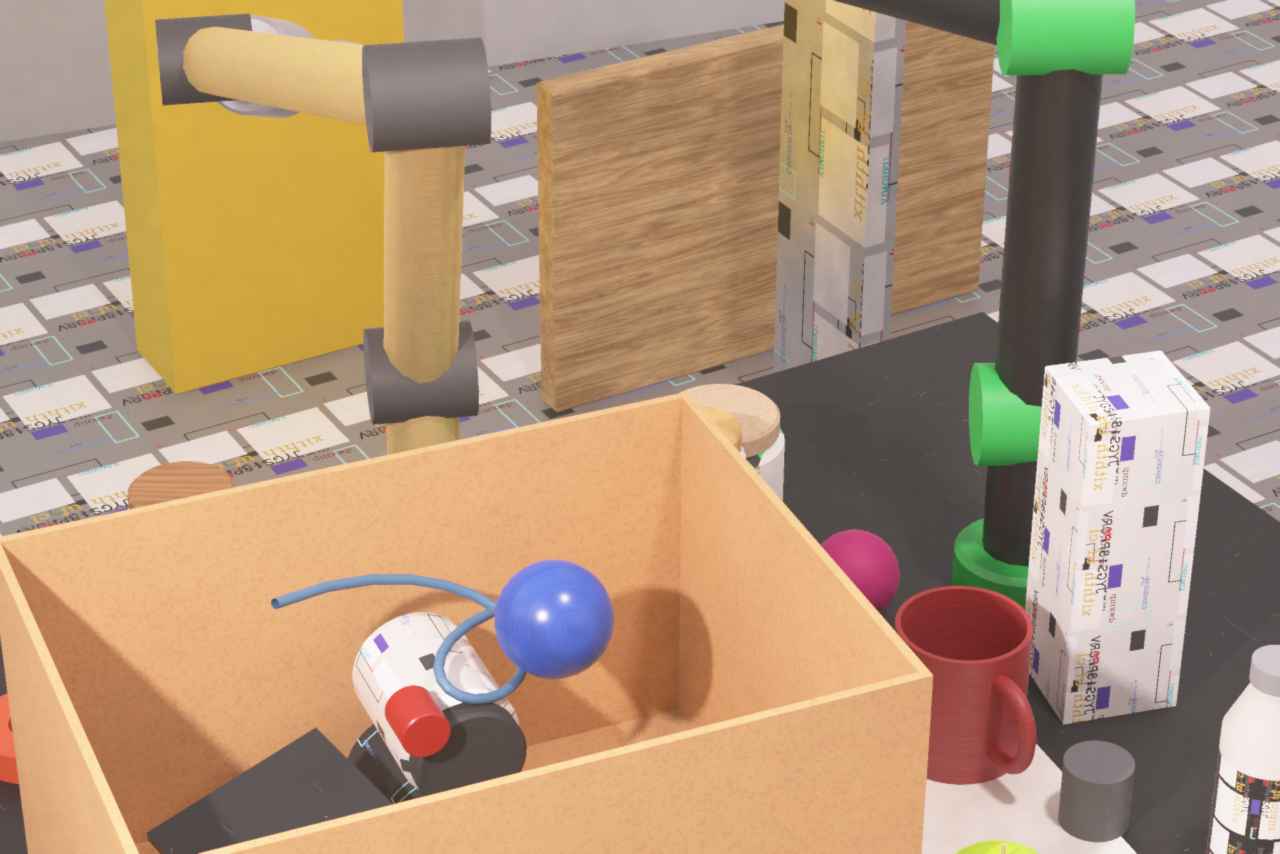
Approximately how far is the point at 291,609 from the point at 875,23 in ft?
5.26

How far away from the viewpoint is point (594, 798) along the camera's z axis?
1441 mm

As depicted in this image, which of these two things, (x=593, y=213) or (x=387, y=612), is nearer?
(x=387, y=612)

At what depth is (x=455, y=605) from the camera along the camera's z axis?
1.73 metres

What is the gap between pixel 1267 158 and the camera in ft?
14.27

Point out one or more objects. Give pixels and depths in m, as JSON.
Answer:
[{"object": "cylinder", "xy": [417, 721], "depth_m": 1.565}]

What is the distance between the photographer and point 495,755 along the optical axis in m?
1.61

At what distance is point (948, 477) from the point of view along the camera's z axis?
2069mm

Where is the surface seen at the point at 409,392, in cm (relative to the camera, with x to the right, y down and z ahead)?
(-14.5, -2.2, 191.4)

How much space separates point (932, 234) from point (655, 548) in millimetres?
2198

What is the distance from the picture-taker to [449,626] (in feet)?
5.49

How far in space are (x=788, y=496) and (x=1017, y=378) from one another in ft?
0.82

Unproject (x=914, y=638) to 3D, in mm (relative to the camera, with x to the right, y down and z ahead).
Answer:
(163, 125, 1801)

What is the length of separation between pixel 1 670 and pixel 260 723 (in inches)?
9.42

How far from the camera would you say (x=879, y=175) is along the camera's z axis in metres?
3.23

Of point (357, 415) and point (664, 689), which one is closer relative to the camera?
point (664, 689)

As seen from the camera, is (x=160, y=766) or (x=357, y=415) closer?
(x=160, y=766)

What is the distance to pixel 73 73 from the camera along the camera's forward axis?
4372 millimetres
